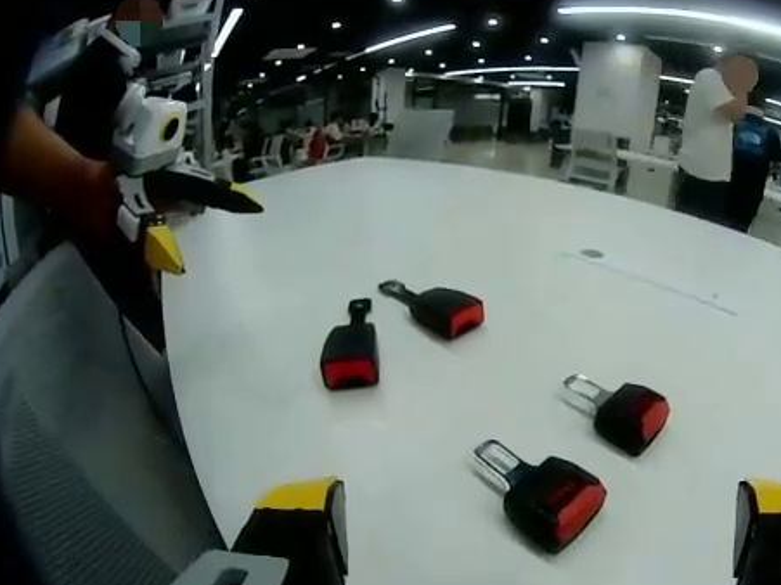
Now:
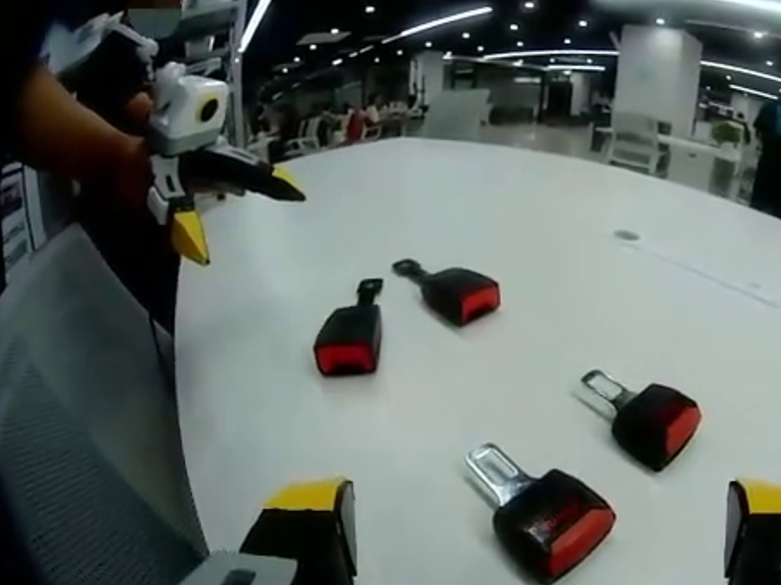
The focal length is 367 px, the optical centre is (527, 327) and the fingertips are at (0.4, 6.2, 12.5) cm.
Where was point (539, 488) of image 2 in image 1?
[540, 473]
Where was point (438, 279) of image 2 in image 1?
[425, 298]
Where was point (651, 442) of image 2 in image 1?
[629, 431]
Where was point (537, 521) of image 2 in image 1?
[542, 498]
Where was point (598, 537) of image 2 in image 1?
[594, 509]
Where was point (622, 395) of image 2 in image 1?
[600, 395]
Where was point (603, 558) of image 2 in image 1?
[598, 529]
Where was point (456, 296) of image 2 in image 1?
[445, 314]
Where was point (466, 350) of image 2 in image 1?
[457, 362]
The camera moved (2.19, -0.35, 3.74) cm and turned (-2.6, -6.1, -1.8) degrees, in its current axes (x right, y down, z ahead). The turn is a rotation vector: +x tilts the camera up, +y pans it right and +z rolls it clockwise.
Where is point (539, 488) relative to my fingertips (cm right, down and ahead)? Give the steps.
Same point in image 1: (540, 473)
Lens distortion: small
Corrected for the turn = (540, 473) rotated by (2.6, 6.1, 1.8) degrees = (575, 456)
Disparity in x = 575 - 539 = 36 px
Pixels from centre = 575 - 527 = 48 px
Depth = (focal length * move right - pixels from centre * move ahead) / disparity = (367 * 2.19 - 48 * 3.74) / 36 = (803.73 - 179.52) / 36 = 624.21 / 36 = 17.3 cm
Right of the camera ≈ 0.6 cm
Down from the camera ≈ 8.2 cm
Offset = (right, down, depth) - fingertips = (0.6, 8.2, 17.3) - (0.4, 6.2, 12.5) = (0.2, 2.0, 4.8) cm
Between the fingers? no
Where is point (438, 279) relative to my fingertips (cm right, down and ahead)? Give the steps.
Same point in image 1: (425, 298)
Lens distortion: small
Corrected for the turn = (425, 298) rotated by (2.6, 6.1, 1.8) degrees = (467, 279)
Disparity in x = 467 - 438 = 29 px
Pixels from centre = 467 - 527 = -60 px
Depth = (focal length * move right - pixels from centre * move ahead) / disparity = (367 * 2.19 - (-60) * 3.74) / 29 = (803.73 - (-224.4)) / 29 = 1028.13 / 29 = 35.5 cm
Right of the camera ≈ -8.7 cm
Down from the camera ≈ -4.8 cm
Offset = (right, down, depth) - fingertips = (-8.7, -4.8, 35.5) - (0.4, 6.2, 12.5) = (-9.1, -11.0, 23.0) cm
Between the fingers? no
